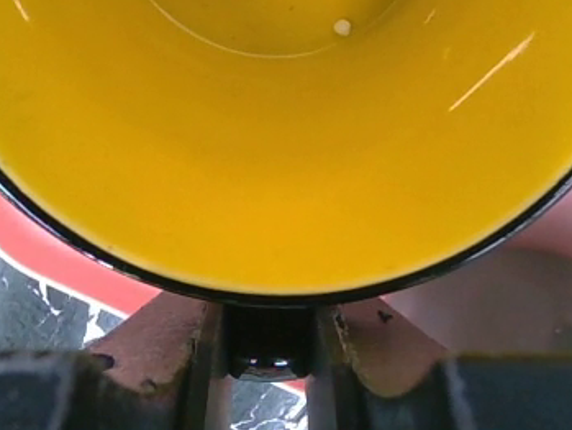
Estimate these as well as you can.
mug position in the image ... (271,5)
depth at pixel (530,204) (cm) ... 8.2
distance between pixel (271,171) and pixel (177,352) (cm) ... 3.4
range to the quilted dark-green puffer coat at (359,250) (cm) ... not in this picture
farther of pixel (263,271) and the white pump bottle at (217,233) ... not in frame
